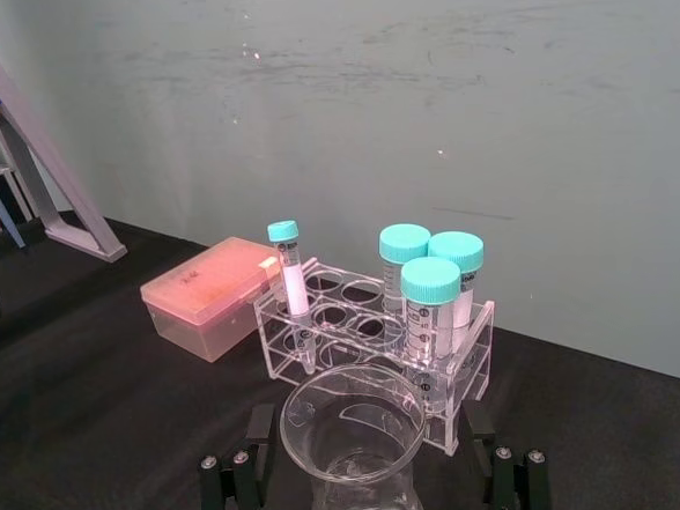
I'd like to know the distance between the point at (4, 38) and the point at (175, 312). Measure in centimeters.
123.4
camera to the point at (659, 183) distance pls
Measure in centimeters.
52.4
What is the distance between the camera and the point at (551, 282)? Measure in centimeters.
65.4
Tell me how far it is between the point at (659, 183) and the point at (397, 204). Measure in centimeters.
34.7
How far does the camera sit from the point at (433, 346)? Measure in centimeters.
27.4
distance from camera to the point at (4, 38)? Measure in centimeters.
116.4
For this image, determine the depth of the point at (326, 41). Measure in centimeters.
66.6
